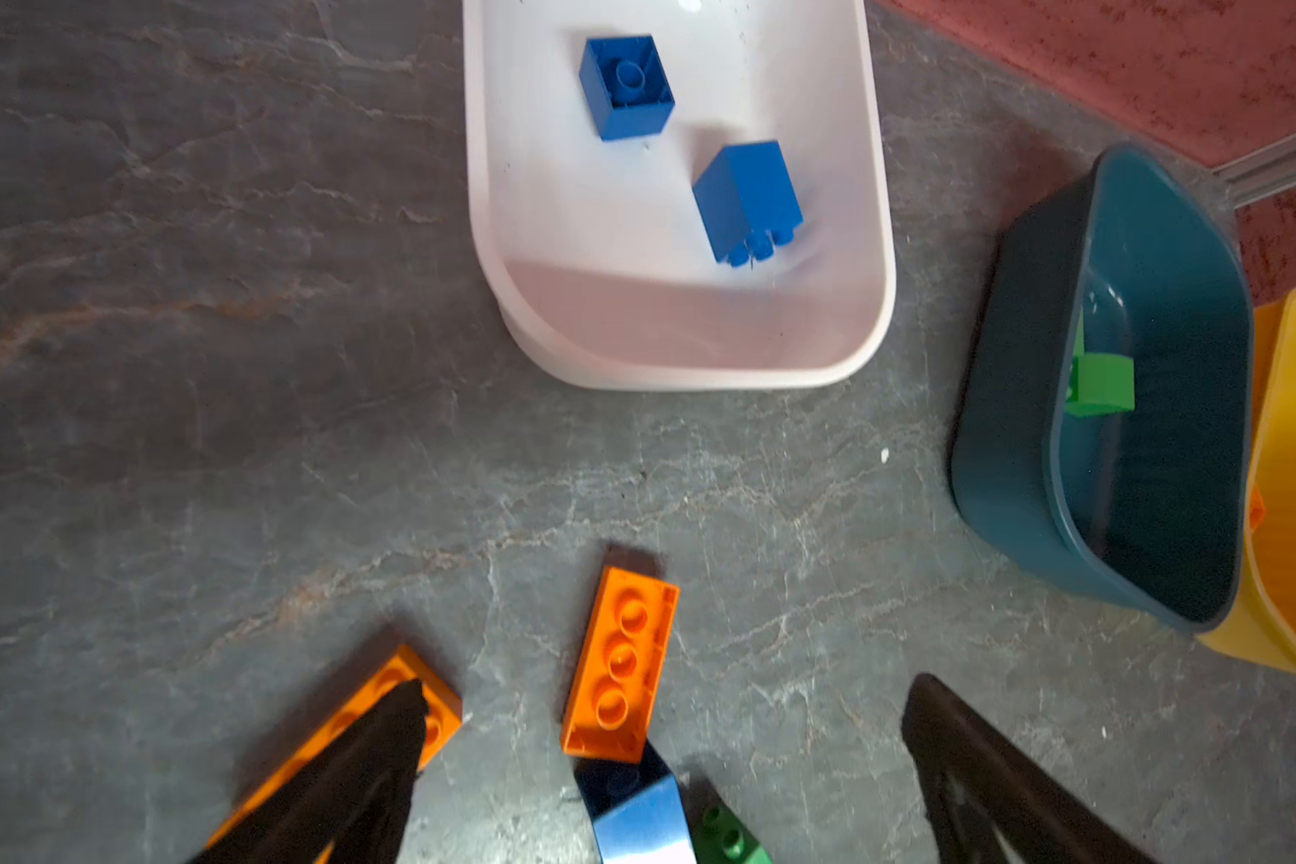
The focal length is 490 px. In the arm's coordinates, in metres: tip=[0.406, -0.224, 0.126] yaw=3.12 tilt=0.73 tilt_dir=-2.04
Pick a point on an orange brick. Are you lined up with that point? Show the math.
Orange brick: at (634, 606)
Going straight down, the gripper lands at: (558, 610)
Gap right in the picture: about 0.029 m
Gap up in the picture: about 0.002 m
Picture right, in the arm's axes = (cos(yaw), sin(yaw)) = (cos(3.12), sin(3.12)) = (-1.000, 0.022)
Picture up, in the arm's axes = (-sin(yaw), cos(yaw)) = (-0.022, -1.000)
Move = gap right * picture right + gap up * picture up = 0.029 * (-1.000, 0.022) + 0.002 * (-0.022, -1.000) = (-0.029, -0.001) m
Goal = tip + move = (0.406, -0.224) + (-0.029, -0.001) = (0.377, -0.225) m
Length of the move = sqrt((-0.029)^2 + (-0.001)^2) = 0.029 m
Lined up (within 0.02 m)? 0.029 >= 0.02, so no
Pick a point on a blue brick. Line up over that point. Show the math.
Blue brick: at (634, 805)
Going straight down, the gripper lands at: (558, 610)
Gap right in the picture: about 0.023 m
Gap up in the picture: about -0.059 m
Picture right, in the arm's axes = (cos(yaw), sin(yaw)) = (cos(3.12), sin(3.12)) = (-1.000, 0.022)
Picture up, in the arm's axes = (-sin(yaw), cos(yaw)) = (-0.022, -1.000)
Move = gap right * picture right + gap up * picture up = 0.023 * (-1.000, 0.022) + (-0.059) * (-0.022, -1.000) = (-0.022, 0.060) m
Goal = tip + move = (0.406, -0.224) + (-0.022, 0.060) = (0.384, -0.164) m
Length of the move = sqrt((-0.022)^2 + 0.060^2) = 0.064 m
Lined up to begin with (within 0.02 m)? 0.064 >= 0.02, so no
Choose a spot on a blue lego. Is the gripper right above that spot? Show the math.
Blue lego: at (745, 193)
Going straight down, the gripper lands at: (558, 610)
Gap right in the picture: about 0.069 m
Gap up in the picture: about 0.167 m
Picture right, in the arm's axes = (cos(yaw), sin(yaw)) = (cos(3.12), sin(3.12)) = (-1.000, 0.022)
Picture up, in the arm's axes = (-sin(yaw), cos(yaw)) = (-0.022, -1.000)
Move = gap right * picture right + gap up * picture up = 0.069 * (-1.000, 0.022) + 0.167 * (-0.022, -1.000) = (-0.073, -0.165) m
Goal = tip + move = (0.406, -0.224) + (-0.073, -0.165) = (0.333, -0.389) m
Length of the move = sqrt((-0.073)^2 + (-0.165)^2) = 0.180 m
Lined up (within 0.02 m)? 0.180 >= 0.02, so no
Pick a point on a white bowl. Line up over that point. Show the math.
White bowl: at (624, 308)
Going straight down, the gripper lands at: (558, 610)
Gap right in the picture: about 0.024 m
Gap up in the picture: about 0.123 m
Picture right, in the arm's axes = (cos(yaw), sin(yaw)) = (cos(3.12), sin(3.12)) = (-1.000, 0.022)
Picture up, in the arm's axes = (-sin(yaw), cos(yaw)) = (-0.022, -1.000)
Move = gap right * picture right + gap up * picture up = 0.024 * (-1.000, 0.022) + 0.123 * (-0.022, -1.000) = (-0.027, -0.122) m
Goal = tip + move = (0.406, -0.224) + (-0.027, -0.122) = (0.379, -0.346) m
Length of the move = sqrt((-0.027)^2 + (-0.122)^2) = 0.125 m
Lined up to begin with (within 0.02 m)? 0.125 >= 0.02, so no
